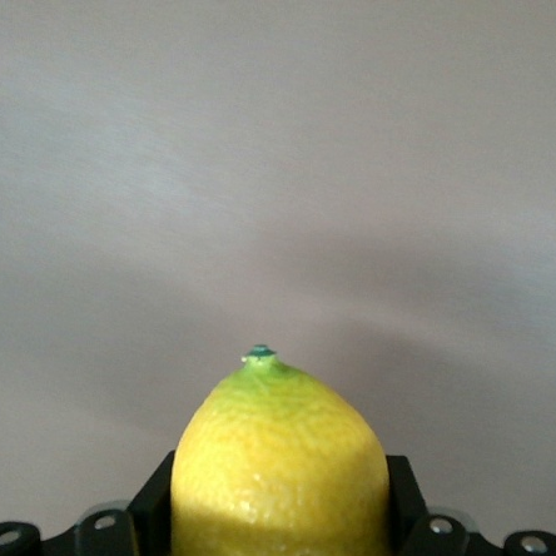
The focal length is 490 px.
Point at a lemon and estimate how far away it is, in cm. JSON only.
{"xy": [279, 495], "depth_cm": 10.9}
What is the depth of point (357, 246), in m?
0.257
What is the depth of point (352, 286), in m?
0.261
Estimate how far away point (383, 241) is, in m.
0.257
